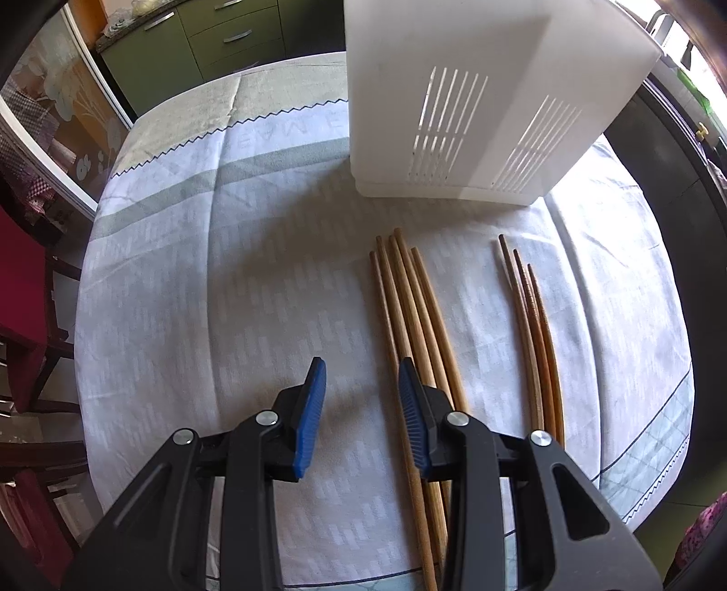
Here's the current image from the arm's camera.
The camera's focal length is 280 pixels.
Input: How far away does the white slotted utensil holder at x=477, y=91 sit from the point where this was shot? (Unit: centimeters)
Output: 8.4 centimeters from the camera.
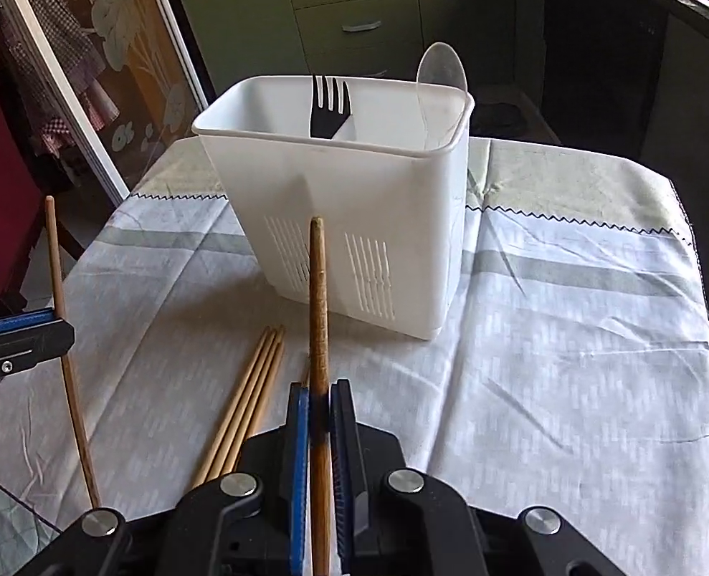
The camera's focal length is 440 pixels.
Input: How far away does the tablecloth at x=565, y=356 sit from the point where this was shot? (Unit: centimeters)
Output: 27.9 centimeters from the camera.
